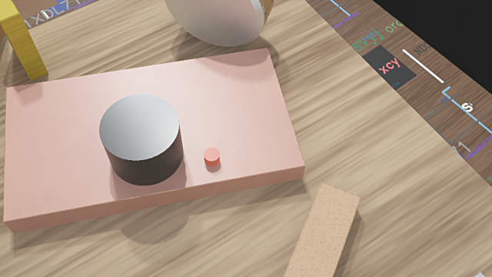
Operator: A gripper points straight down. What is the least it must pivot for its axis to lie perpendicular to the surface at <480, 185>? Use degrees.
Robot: 0
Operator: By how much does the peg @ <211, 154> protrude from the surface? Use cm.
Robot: 0.8
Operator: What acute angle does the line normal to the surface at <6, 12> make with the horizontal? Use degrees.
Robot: 89
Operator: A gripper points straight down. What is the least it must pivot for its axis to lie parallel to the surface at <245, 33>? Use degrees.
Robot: 0
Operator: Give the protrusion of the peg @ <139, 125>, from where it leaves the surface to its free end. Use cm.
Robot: 3.5
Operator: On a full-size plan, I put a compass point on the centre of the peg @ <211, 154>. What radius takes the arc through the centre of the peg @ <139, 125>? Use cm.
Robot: 4.6
